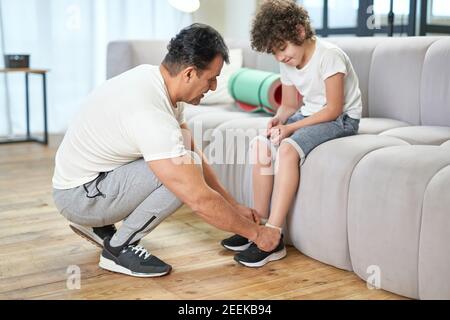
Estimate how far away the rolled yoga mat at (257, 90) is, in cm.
286.1
